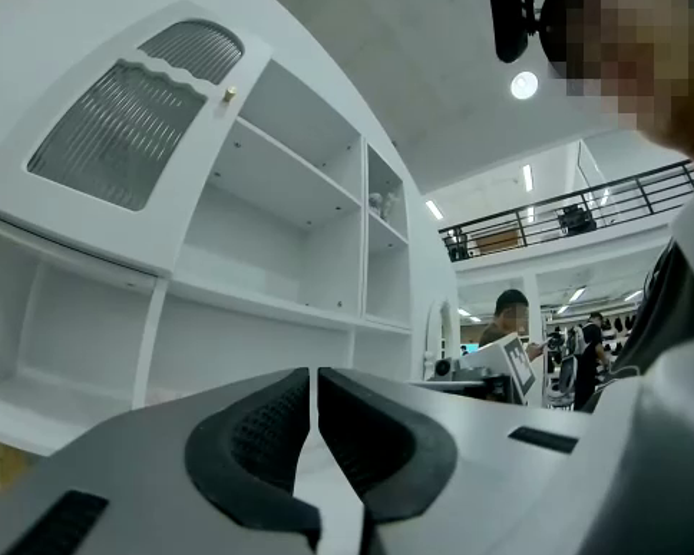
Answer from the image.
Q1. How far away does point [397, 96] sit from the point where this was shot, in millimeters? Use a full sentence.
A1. The depth at point [397, 96] is 3706 millimetres.

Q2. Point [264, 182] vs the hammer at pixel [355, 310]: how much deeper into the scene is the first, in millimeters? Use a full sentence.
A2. I don't see any hammer in this image.

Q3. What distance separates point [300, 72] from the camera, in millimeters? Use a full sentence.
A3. Point [300, 72] appears at a camera distance of 898 millimetres.

